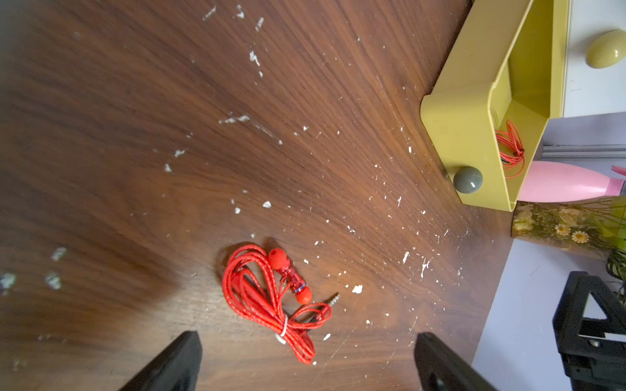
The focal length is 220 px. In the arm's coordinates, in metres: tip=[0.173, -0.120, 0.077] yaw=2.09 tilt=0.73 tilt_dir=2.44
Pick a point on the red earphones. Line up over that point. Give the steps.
Red earphones: pixel (267, 297)
Going straight down, the gripper lands at: (257, 283)
Offset right in the picture ~ 0.006 m
Offset up in the picture ~ -0.013 m
Picture right, in the arm's axes = (cos(yaw), sin(yaw)) = (cos(2.09), sin(2.09)) = (-0.496, 0.868)
Picture up, in the arm's axes = (-sin(yaw), cos(yaw)) = (-0.868, -0.496)
Move = offset right * picture right + offset up * picture up = 0.006 * (-0.496, 0.868) + (-0.013) * (-0.868, -0.496) = (0.008, 0.012) m
Target = tip + move = (0.173, -0.120) + (0.008, 0.012) = (0.181, -0.108) m
Distance to move = sqrt(0.008**2 + 0.012**2) = 0.014 m
Lined up before moving (within 0.02 m)? 0.014 < 0.02, so yes
